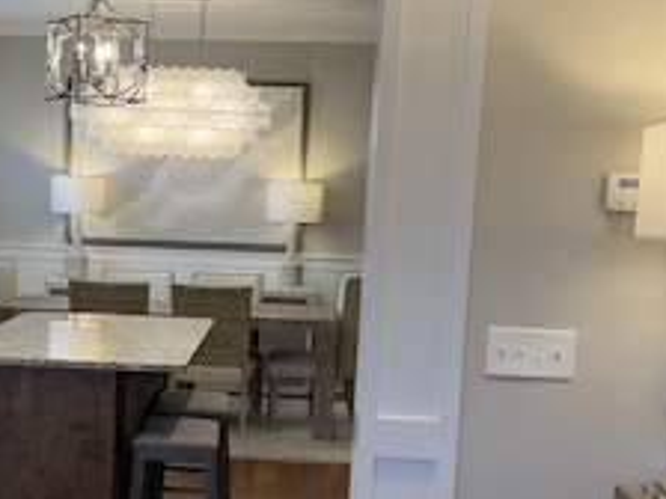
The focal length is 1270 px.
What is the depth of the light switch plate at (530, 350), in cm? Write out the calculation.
Edge pixels: (484, 351), (576, 355)
Physical span ≈ 22.4 cm
Apparent span = √((576 − 484)² + (355 − 351)²) = 92 px
Depth = focal length × physical span / apparent span = 1270 × 22.4 / 92 = 309.2 cm
